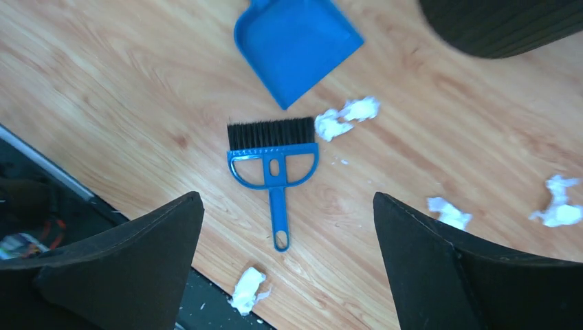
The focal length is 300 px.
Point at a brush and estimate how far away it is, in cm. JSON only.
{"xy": [268, 141], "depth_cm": 35.2}
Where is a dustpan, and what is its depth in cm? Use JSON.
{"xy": [296, 36], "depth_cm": 35.3}
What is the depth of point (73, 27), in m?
0.362
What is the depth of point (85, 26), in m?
0.361
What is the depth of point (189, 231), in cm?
12.9
